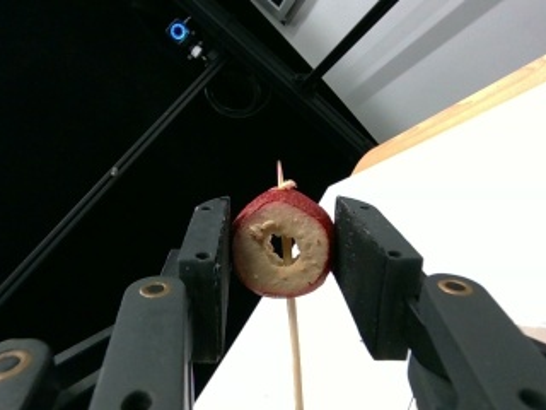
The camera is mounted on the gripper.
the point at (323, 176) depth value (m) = 1.7
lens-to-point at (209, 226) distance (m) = 0.1
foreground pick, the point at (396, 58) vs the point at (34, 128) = point at (34, 128)
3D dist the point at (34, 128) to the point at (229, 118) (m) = 0.7
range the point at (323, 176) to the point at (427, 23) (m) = 0.7
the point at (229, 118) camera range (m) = 1.5
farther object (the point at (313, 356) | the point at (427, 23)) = point at (427, 23)
